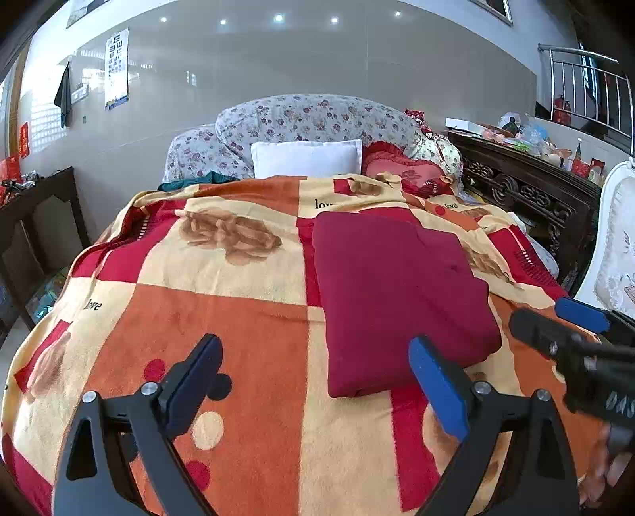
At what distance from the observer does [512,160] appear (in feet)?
2.539

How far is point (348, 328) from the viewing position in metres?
0.210

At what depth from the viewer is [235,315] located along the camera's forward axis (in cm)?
27.7

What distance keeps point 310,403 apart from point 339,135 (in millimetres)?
921

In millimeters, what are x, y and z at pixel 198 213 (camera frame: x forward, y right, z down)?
(408, -218, -99)

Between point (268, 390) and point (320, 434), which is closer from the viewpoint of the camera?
point (320, 434)

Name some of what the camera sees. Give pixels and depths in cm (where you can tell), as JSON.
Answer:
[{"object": "white chair", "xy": [615, 238]}, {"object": "patterned blanket", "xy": [222, 318], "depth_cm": 27.4}, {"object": "dark table", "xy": [44, 222]}, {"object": "dark red garment", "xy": [397, 294], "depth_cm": 22.3}, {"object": "dark carved wooden cabinet", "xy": [528, 195]}]

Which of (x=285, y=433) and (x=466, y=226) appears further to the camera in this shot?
(x=466, y=226)

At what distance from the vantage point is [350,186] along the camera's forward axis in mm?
551

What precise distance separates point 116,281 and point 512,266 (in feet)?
2.671

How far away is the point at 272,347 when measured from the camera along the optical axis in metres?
0.249

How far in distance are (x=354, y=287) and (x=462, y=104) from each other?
1641 mm

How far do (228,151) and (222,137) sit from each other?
2.76 inches

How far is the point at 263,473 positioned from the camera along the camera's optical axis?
141mm

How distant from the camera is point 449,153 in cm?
93.6

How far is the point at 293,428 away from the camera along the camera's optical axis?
0.179 metres

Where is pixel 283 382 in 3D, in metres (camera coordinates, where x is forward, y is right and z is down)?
(0.218, -0.032, 0.112)

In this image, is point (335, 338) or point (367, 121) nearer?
point (335, 338)
